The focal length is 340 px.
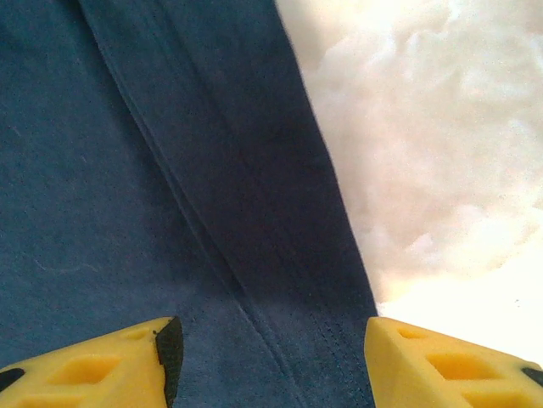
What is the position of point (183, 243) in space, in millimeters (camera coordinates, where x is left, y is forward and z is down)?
(33, 127, 14)

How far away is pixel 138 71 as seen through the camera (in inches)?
4.69

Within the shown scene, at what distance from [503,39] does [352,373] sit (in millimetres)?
141

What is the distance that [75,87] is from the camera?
121 mm

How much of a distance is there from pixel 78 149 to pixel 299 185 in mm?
83

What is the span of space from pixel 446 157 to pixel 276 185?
0.219 feet

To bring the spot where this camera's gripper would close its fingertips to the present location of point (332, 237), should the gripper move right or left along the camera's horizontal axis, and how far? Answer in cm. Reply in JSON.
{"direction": "right", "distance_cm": 2.2}

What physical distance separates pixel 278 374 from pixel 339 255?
5.3 centimetres

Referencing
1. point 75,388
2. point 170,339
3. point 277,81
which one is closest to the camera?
point 75,388

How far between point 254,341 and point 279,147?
0.247 ft

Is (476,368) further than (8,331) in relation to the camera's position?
No

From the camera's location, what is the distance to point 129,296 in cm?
12.9

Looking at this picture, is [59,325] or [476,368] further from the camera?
[59,325]

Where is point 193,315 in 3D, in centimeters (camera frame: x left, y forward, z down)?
(3.0, 12.9, 4.2)

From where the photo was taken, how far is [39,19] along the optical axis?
11.7 centimetres

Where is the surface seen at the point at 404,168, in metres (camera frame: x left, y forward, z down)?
(-0.051, 0.127, -0.015)

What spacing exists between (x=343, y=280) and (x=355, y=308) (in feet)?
0.041

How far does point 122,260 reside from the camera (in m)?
0.127

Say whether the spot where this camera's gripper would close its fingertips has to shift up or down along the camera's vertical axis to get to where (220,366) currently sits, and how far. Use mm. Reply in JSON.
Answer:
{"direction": "down", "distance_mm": 27}

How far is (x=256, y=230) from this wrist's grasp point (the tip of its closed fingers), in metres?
0.042

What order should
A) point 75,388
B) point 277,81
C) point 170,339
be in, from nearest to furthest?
point 75,388 < point 170,339 < point 277,81

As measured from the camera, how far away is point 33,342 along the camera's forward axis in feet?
0.425

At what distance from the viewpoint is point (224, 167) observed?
123 mm

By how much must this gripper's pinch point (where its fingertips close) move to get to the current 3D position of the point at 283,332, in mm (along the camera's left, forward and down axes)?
(-4, 36, 13)

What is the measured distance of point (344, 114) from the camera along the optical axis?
0.124 meters

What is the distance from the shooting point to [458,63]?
12.5 centimetres

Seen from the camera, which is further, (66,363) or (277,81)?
(277,81)
